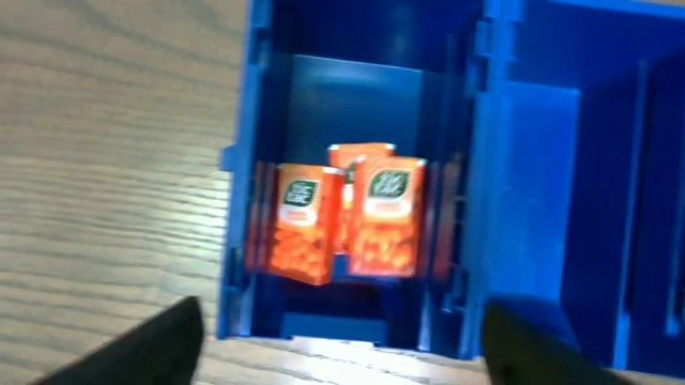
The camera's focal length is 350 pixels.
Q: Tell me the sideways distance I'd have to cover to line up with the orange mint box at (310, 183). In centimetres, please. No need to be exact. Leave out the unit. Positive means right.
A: -2
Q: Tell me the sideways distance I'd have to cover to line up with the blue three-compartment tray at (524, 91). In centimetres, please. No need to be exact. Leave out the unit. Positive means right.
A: 11
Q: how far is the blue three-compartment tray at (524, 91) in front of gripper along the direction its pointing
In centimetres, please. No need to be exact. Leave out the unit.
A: 16
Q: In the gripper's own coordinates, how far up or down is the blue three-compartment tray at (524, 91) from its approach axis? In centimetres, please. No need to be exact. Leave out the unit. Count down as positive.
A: -3
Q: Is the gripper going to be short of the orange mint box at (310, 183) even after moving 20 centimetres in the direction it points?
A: No
